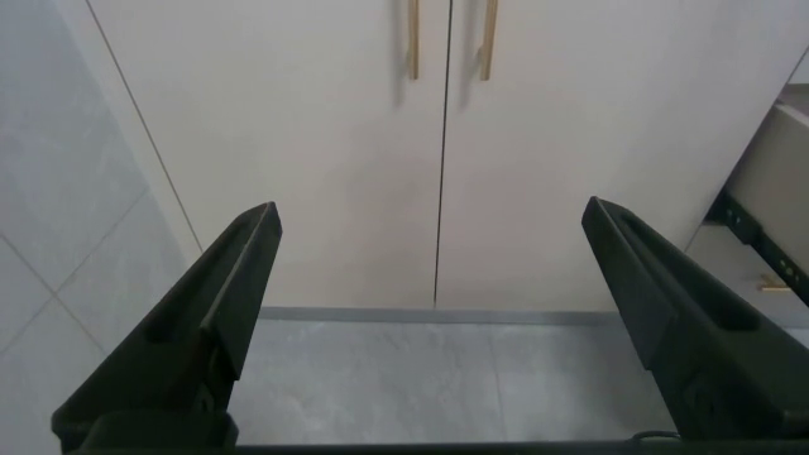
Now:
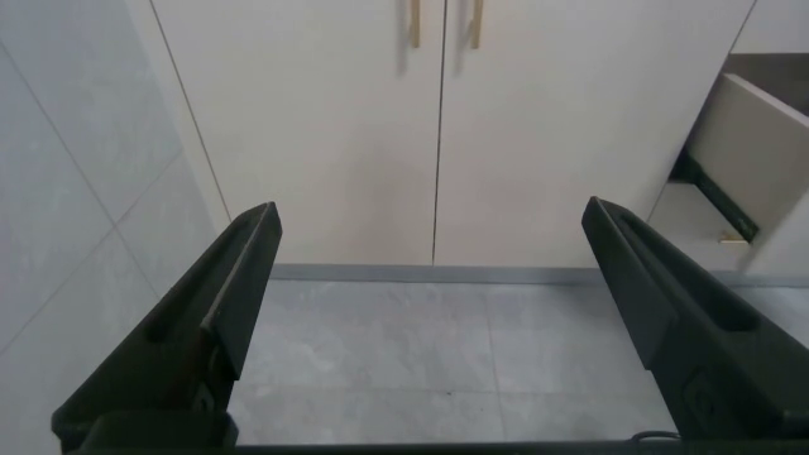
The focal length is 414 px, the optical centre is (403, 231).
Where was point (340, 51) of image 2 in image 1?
[325, 81]
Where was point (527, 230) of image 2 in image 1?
[540, 274]
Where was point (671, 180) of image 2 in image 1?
[708, 221]
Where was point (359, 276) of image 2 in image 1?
[353, 316]
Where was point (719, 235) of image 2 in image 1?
[758, 279]
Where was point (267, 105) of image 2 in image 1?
[241, 142]
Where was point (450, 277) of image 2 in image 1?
[453, 317]
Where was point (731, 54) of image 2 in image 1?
[788, 85]
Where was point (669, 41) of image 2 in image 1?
[716, 69]
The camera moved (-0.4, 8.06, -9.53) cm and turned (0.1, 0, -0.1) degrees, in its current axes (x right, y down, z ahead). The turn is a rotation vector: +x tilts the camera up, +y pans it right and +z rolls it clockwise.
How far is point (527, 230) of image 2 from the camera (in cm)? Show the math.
In image 1: (540, 274)
Lens distortion: small
Corrected for the turn = (540, 274) rotated by (-0.1, 0, 0.1) degrees = (540, 275)
Disparity in y = 275 - 230 = 45 px
Pixels from centre = 275 - 231 = 44 px
Depth = (focal length * move down - pixels from centre * move ahead) / disparity = (414 * 8.06 - 44 * (-9.53)) / 45 = (3336.84 - (-419.32)) / 45 = 3756.16 / 45 = 83.5 cm
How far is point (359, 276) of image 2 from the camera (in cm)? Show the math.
In image 1: (353, 316)
Lens distortion: small
Corrected for the turn = (353, 316) rotated by (-0.1, 0, 0.1) degrees = (353, 317)
Disparity in y = 317 - 276 = 41 px
Pixels from centre = 317 - 231 = 86 px
Depth = (focal length * move down - pixels from centre * move ahead) / disparity = (414 * 8.06 - 86 * (-9.53)) / 41 = (3336.84 - (-819.58)) / 41 = 4156.42 / 41 = 101.4 cm
